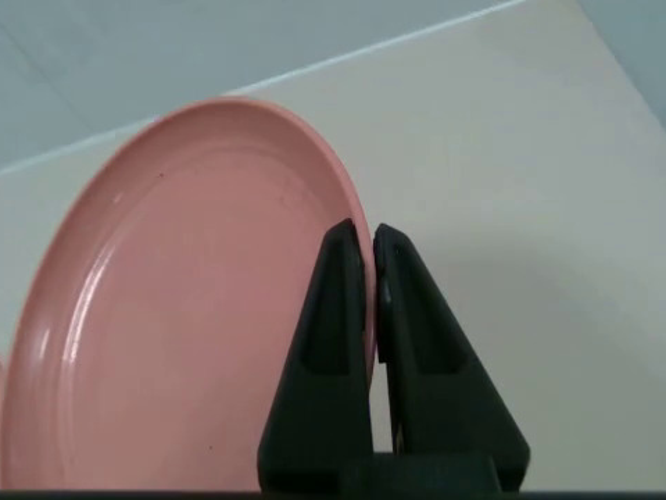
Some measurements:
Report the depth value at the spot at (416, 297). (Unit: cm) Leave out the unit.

9.4

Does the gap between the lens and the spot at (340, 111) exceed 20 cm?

Yes.

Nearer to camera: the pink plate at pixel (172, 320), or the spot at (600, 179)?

pink plate at pixel (172, 320)

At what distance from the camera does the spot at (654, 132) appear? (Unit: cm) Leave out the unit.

28.9

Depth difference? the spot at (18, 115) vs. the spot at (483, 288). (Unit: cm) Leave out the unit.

39.8

